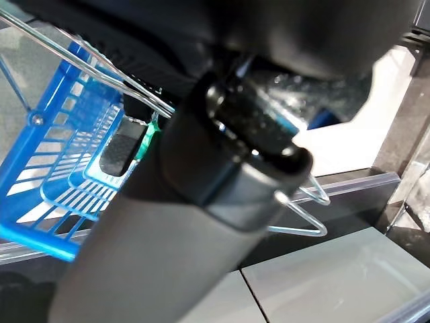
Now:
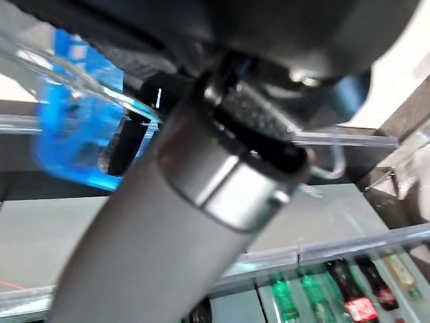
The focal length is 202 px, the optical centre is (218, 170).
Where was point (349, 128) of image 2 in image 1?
[345, 173]
